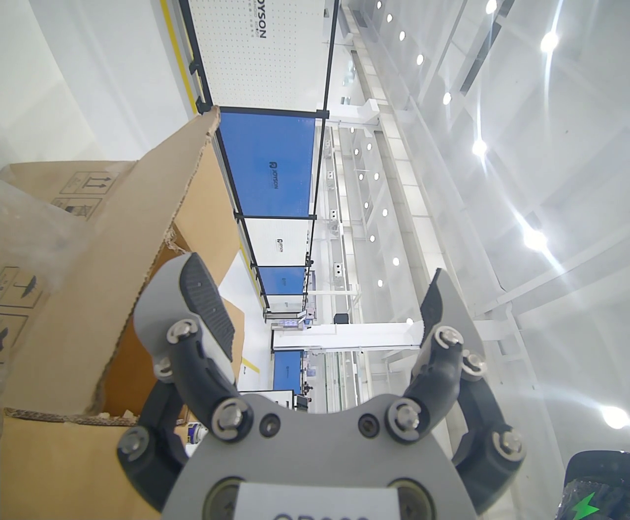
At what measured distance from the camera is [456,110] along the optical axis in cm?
582.3

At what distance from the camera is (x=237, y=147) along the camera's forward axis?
8.037 ft

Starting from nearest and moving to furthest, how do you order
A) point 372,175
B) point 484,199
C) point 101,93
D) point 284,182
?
1. point 101,93
2. point 284,182
3. point 484,199
4. point 372,175

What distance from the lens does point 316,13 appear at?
5.128 feet

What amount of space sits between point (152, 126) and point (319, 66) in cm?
135.8

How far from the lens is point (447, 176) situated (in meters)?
6.254

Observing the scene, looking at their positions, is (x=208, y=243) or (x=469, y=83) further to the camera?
(x=469, y=83)

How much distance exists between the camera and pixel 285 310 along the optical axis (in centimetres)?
653.0

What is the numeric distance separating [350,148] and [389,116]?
1828 millimetres

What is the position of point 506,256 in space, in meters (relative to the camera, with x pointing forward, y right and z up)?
(4.791, 3.884, 0.074)

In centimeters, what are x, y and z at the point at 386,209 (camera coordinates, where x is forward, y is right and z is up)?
(818.3, 229.2, 177.2)

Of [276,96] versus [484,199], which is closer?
[276,96]

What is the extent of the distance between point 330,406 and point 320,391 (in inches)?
20.89

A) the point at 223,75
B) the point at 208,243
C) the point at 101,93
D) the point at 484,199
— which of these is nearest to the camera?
the point at 208,243

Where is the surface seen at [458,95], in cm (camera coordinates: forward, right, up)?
(567.5, 347.3, 415.9)

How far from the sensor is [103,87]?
1010 millimetres

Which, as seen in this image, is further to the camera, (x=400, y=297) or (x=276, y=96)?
(x=400, y=297)

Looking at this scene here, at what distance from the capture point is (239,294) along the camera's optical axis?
366.9cm

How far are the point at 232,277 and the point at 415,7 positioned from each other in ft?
30.251

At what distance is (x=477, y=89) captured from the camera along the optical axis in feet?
16.768

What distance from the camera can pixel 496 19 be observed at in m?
4.224

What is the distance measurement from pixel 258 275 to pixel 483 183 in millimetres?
5372

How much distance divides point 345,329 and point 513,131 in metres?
5.944
